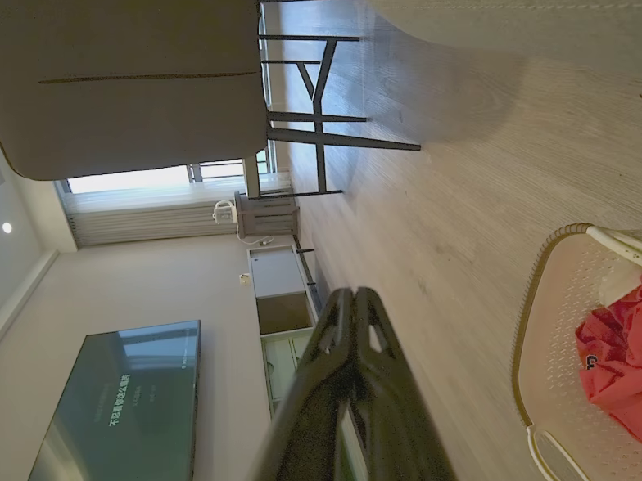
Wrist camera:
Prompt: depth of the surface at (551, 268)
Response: Approximately 447mm

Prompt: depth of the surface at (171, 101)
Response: Approximately 876mm

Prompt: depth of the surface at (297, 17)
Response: Approximately 2271mm

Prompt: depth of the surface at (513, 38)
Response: Approximately 242mm

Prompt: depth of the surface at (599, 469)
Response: Approximately 429mm

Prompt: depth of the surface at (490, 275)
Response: Approximately 813mm

